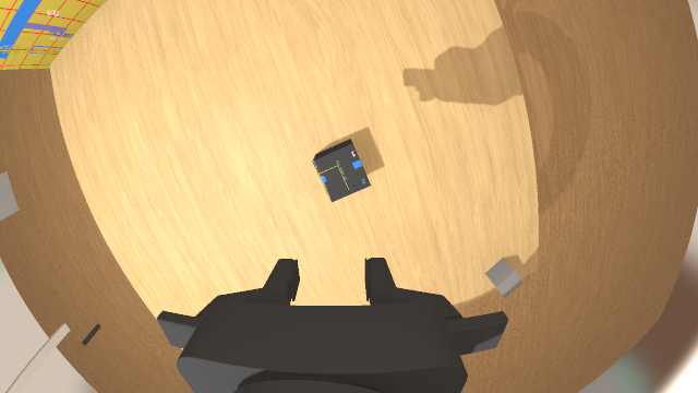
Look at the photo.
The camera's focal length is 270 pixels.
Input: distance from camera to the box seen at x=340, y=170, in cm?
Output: The box seen at x=340, y=170 lies at roughly 35.0 cm from the camera.
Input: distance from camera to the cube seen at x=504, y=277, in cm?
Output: The cube seen at x=504, y=277 lies at roughly 44.2 cm from the camera.
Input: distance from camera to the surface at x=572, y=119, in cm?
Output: The surface at x=572, y=119 lies at roughly 102.0 cm from the camera.
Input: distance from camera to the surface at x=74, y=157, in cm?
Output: The surface at x=74, y=157 lies at roughly 37.0 cm from the camera.
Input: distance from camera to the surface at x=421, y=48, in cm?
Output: The surface at x=421, y=48 lies at roughly 35.6 cm from the camera.
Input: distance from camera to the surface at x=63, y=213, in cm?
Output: The surface at x=63, y=213 lies at roughly 105.5 cm from the camera.
